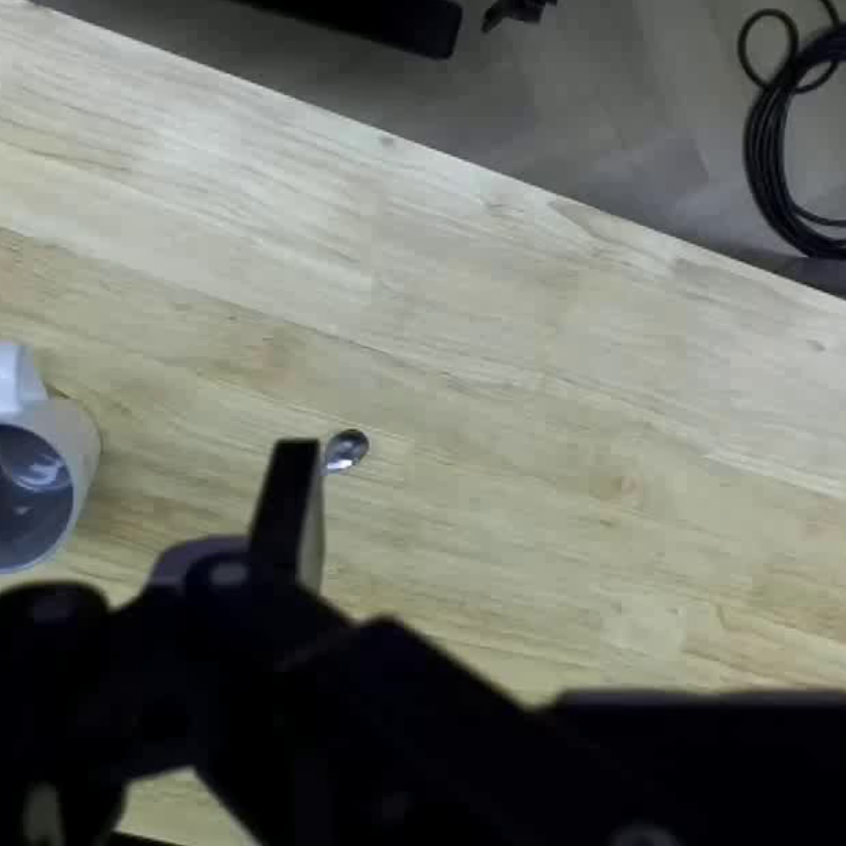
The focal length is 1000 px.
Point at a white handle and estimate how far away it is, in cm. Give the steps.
Location: (14, 378)
Endpoints: (2, 340), (19, 411)
Size in the image = sqrt((19 - 2)^2 + (411 - 340)^2) = 73 px
Actual size ≈ 4.1 cm
Depth = focal length * actual size / size in the image = 1000 * 4.1 / 73 = 56.2 cm
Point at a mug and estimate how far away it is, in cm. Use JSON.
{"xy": [7, 469], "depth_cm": 64.0}
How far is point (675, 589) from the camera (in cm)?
72.5
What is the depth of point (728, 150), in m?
1.534
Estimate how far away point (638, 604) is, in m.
0.723
